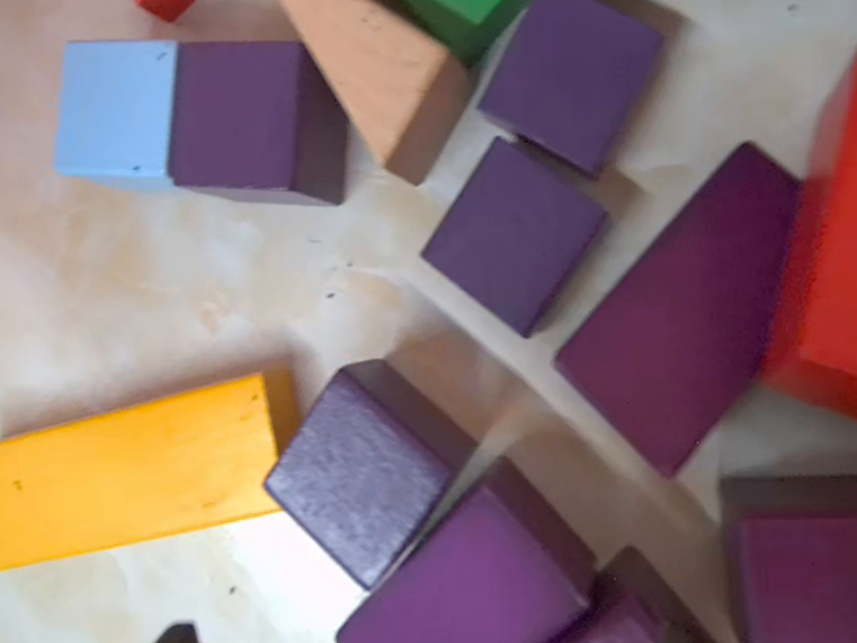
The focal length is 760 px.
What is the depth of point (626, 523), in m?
0.166
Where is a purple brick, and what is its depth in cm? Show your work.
Pixel: (666, 348)
Edge pixels: (609, 420), (796, 204)
Span in the image = √((796 - 609)² + (420 - 204)²) = 286 px
Real span ≈ 5.7 cm
Distance from the camera = focal length · real span / span in the image = 760 · 5.7 / 286 = 15.1 cm
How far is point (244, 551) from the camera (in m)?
0.186
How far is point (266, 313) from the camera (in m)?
0.189
